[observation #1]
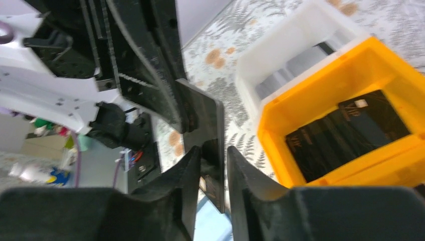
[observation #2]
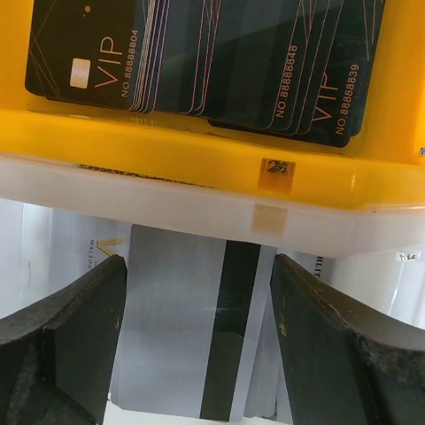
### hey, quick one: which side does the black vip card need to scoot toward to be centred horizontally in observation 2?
right

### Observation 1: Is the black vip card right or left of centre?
right

